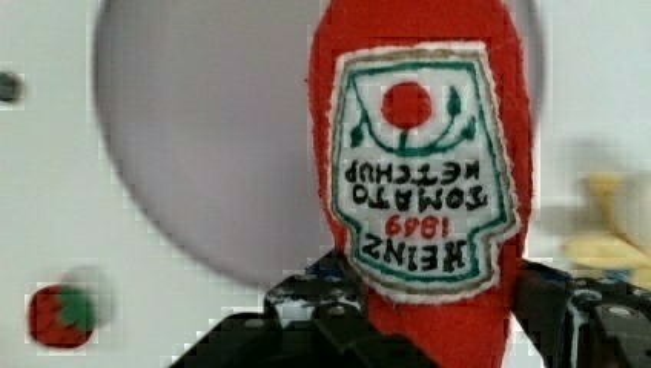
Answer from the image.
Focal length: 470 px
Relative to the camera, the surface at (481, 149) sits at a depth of 132 mm.
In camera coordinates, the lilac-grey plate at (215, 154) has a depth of 253 mm.
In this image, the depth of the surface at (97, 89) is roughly 253 mm.
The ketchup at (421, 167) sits 132 mm from the camera.
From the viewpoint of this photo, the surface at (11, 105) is 254 mm away.
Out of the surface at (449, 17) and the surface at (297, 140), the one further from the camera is the surface at (297, 140).
